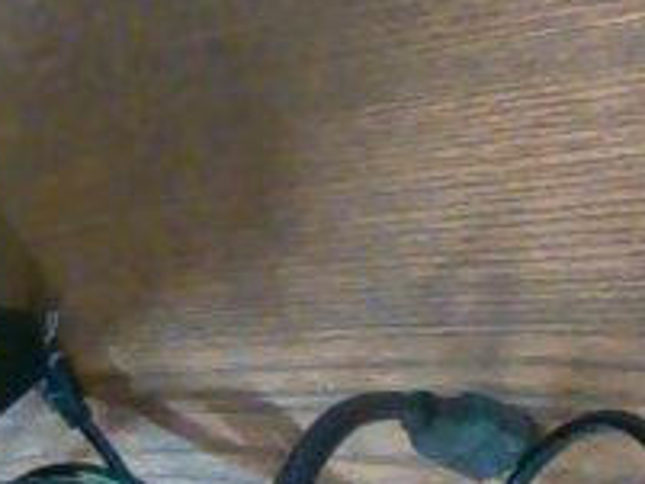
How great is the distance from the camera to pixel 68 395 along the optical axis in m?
0.237

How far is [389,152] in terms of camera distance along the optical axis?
209 mm

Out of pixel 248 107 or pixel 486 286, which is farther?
pixel 248 107

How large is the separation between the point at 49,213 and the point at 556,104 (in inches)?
4.67

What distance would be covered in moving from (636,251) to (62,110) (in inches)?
5.20

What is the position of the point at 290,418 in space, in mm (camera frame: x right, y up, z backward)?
(-7, -37, -216)

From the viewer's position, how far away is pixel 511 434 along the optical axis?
195mm

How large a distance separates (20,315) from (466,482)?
103 mm

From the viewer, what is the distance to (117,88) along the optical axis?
23.7 cm

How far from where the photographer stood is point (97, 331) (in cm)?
23.8

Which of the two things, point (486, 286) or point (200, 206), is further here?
point (200, 206)

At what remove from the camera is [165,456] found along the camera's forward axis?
0.229 meters

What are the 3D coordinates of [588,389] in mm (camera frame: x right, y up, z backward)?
(48, -27, -191)

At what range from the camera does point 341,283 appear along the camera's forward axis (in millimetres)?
212

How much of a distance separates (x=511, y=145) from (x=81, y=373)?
0.111 m

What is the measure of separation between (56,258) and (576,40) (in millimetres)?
125

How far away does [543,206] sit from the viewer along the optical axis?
0.196m

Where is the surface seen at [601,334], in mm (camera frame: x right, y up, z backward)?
(50, -17, -190)

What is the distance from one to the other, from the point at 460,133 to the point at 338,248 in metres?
0.033

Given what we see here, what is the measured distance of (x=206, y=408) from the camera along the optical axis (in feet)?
0.738
